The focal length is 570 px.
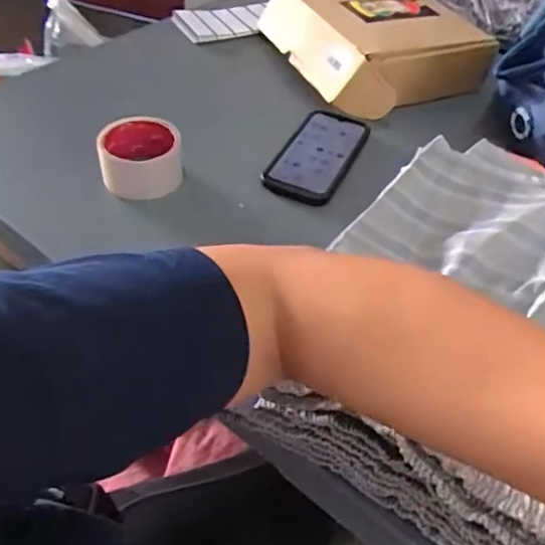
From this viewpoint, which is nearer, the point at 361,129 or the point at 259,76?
the point at 361,129

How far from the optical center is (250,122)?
2.443 ft

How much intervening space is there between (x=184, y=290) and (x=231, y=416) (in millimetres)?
190

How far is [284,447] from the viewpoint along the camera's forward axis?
0.421 m

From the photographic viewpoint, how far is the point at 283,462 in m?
0.434

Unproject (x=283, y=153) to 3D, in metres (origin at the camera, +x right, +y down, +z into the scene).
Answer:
(0.013, -0.143, 0.680)

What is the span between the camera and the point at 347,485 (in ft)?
1.340

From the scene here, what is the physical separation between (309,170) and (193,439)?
0.601 meters

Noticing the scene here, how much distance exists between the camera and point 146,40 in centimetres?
89.4

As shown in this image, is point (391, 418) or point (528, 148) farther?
point (528, 148)

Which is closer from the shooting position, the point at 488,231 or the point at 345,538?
the point at 488,231

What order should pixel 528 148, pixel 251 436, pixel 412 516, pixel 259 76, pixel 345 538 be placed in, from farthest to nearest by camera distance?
pixel 345 538
pixel 259 76
pixel 528 148
pixel 251 436
pixel 412 516

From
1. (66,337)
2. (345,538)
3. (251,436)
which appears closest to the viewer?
(66,337)

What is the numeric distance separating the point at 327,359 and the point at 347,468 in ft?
0.610

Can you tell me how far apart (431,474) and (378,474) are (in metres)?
0.054

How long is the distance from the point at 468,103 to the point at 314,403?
1.907 ft

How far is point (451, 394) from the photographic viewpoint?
0.746ft

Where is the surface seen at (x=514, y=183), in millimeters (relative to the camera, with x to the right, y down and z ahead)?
(243, -89, 575)

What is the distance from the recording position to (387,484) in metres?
0.390

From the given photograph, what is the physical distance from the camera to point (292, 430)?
0.408 m

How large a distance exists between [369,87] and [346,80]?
3.3cm

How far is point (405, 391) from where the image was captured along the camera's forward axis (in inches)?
9.31

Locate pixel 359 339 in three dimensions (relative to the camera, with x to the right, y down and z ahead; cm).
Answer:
(3.6, 2.8, 23.6)
